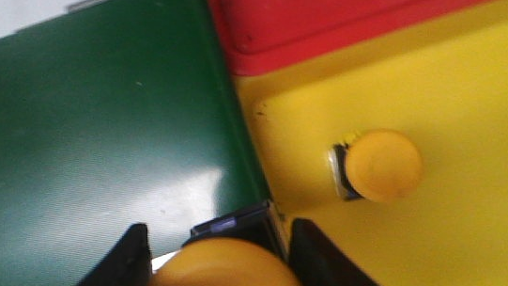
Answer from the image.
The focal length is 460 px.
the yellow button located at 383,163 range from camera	23.4 cm
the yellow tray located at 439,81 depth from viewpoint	31.2 cm
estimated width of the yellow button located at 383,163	3.7 cm
